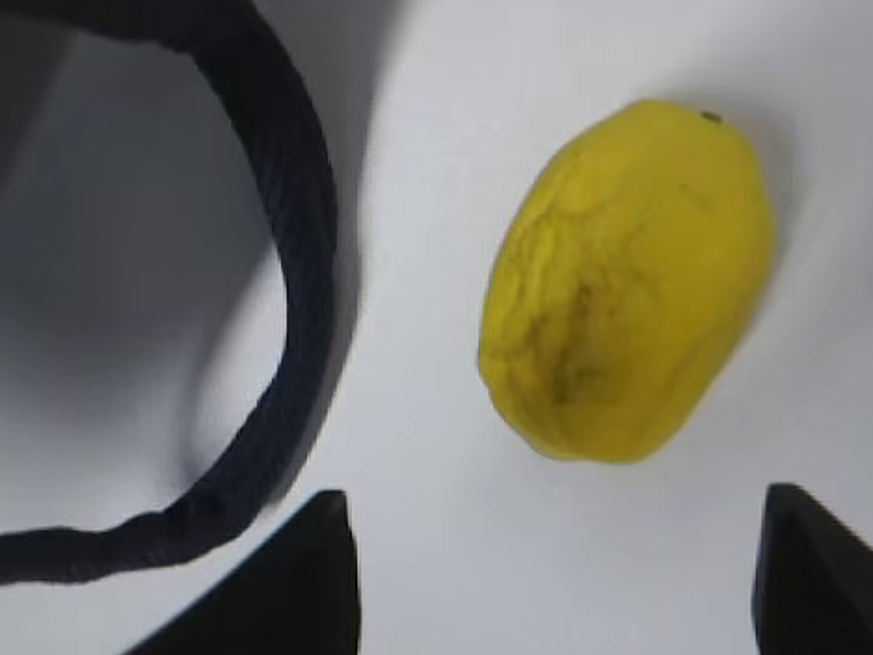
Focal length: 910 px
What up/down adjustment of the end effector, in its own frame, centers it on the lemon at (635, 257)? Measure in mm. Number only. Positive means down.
-27
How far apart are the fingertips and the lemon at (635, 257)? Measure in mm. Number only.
52
